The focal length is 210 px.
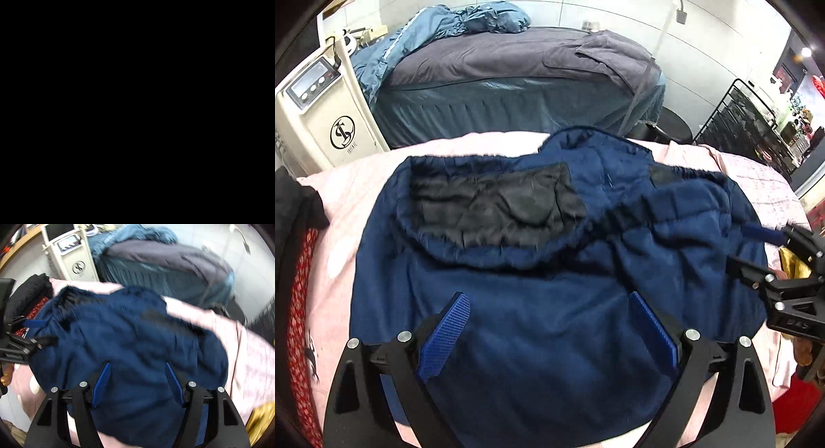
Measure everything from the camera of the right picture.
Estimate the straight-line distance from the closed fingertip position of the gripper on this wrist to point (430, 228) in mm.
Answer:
131

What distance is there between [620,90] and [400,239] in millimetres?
720

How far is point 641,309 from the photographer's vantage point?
0.305ft

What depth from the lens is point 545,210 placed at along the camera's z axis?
206mm

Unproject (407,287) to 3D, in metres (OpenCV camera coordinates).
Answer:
(-0.124, 0.052, 0.154)

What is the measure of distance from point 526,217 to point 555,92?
64.3 cm

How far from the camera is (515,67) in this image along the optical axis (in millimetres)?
576

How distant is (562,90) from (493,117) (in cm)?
34.1

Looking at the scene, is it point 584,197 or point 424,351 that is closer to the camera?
point 424,351

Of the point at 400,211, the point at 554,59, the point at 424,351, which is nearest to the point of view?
the point at 424,351

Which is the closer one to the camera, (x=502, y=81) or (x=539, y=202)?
(x=539, y=202)

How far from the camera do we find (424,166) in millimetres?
206

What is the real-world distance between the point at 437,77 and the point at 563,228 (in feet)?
3.02

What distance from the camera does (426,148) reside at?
1.086 ft

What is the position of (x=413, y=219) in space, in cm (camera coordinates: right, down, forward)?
(-13.3, -1.0, 18.2)

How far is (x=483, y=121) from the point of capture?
2.756 ft

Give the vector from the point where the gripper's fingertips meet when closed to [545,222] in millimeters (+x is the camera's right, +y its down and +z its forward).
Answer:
(-1, -42, 72)

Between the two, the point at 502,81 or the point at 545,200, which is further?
the point at 502,81

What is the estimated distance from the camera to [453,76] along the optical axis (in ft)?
2.09

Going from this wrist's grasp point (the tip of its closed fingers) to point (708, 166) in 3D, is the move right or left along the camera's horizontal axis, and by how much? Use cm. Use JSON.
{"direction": "right", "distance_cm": 37.2}

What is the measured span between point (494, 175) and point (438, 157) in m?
0.07

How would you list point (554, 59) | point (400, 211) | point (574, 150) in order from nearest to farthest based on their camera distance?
point (400, 211), point (574, 150), point (554, 59)

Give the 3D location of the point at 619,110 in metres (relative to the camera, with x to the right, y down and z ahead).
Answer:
(0.262, -0.427, 0.649)

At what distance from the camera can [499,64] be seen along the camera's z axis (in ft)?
1.90

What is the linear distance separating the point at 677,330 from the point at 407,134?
4.699ft

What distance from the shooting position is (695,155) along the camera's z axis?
385mm

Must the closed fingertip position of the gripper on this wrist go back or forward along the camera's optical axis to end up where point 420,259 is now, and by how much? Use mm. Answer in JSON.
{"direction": "forward", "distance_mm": 42}
